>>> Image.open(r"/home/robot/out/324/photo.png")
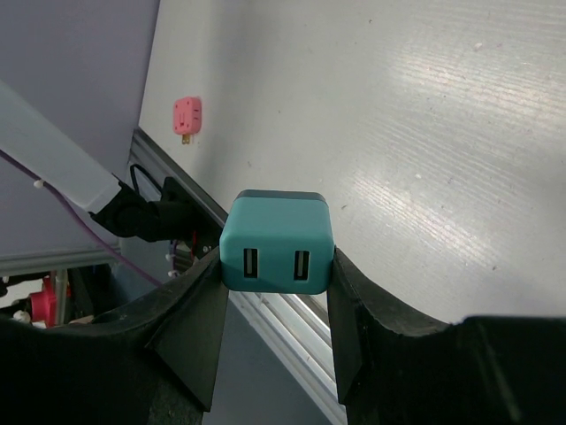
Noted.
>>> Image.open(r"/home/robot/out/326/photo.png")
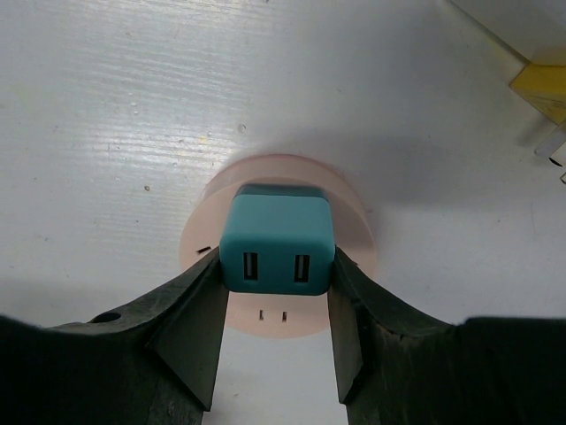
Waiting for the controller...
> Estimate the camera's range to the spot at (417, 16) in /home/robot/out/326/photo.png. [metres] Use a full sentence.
Along the camera's viewing axis, the spot at (417, 16) in /home/robot/out/326/photo.png is 0.145 meters out.
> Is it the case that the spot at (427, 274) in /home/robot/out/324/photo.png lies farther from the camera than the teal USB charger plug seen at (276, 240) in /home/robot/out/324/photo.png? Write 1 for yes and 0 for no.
1
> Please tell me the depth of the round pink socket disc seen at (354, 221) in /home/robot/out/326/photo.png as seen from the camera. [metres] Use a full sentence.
The camera is separated from the round pink socket disc seen at (354, 221) in /home/robot/out/326/photo.png by 0.164 meters.
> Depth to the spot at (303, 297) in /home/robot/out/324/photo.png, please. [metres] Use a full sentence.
As far as I can tell, the spot at (303, 297) in /home/robot/out/324/photo.png is 0.402 meters from the camera.
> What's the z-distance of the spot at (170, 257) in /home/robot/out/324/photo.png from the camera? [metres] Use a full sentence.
The picture puts the spot at (170, 257) in /home/robot/out/324/photo.png at a depth of 0.622 meters.
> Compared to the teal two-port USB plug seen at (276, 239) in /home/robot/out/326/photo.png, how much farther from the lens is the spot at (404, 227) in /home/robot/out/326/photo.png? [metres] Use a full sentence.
Measured from the camera, the spot at (404, 227) in /home/robot/out/326/photo.png sits behind the teal two-port USB plug seen at (276, 239) in /home/robot/out/326/photo.png by 0.074 meters.
